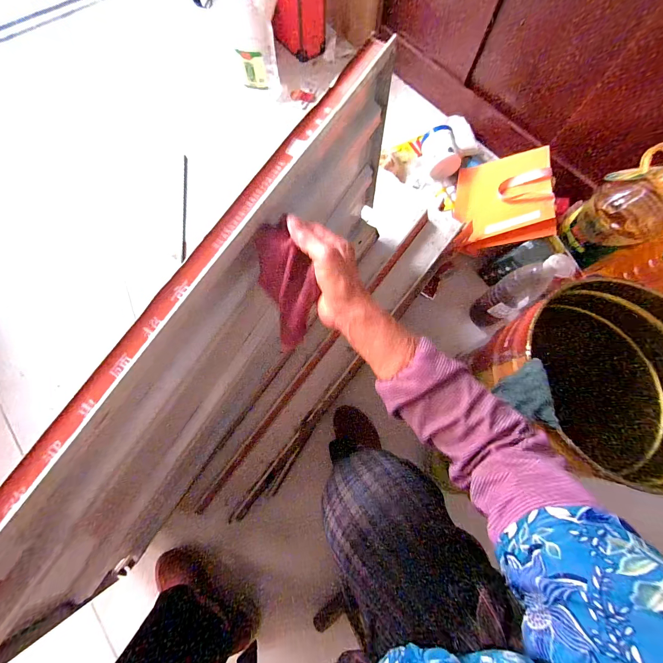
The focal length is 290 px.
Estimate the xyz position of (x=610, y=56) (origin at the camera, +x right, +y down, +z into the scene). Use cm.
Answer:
(65.9, -65.0, 68.9)

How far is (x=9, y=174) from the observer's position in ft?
3.58

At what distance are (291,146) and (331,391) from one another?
483 mm

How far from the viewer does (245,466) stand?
62.6 cm

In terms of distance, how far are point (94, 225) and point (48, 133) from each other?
1.232 feet

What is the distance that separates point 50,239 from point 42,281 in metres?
0.19

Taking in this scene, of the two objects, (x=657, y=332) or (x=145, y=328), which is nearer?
(x=145, y=328)

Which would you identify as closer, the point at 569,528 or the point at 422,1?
the point at 569,528

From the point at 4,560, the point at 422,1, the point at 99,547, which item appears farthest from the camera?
the point at 422,1

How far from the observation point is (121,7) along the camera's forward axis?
1.10m

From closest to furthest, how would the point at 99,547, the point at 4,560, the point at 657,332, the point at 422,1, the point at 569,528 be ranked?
1. the point at 569,528
2. the point at 4,560
3. the point at 99,547
4. the point at 657,332
5. the point at 422,1

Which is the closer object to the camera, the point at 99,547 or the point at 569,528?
the point at 569,528

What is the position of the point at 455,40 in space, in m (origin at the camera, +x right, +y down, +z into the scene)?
(0.393, -0.921, 0.924)

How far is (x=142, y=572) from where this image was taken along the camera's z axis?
2.143 feet

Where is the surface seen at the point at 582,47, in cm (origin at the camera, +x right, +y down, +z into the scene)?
(62.2, -70.3, 72.2)

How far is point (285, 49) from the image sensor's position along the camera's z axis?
41.62 inches

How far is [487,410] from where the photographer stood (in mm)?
268

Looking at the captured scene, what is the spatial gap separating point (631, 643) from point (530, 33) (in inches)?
48.11

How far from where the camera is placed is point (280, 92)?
1.07m

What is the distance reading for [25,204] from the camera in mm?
1088

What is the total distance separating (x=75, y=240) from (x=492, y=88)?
1.59 meters

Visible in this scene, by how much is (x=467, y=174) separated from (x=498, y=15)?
403 mm

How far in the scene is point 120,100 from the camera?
1.13m
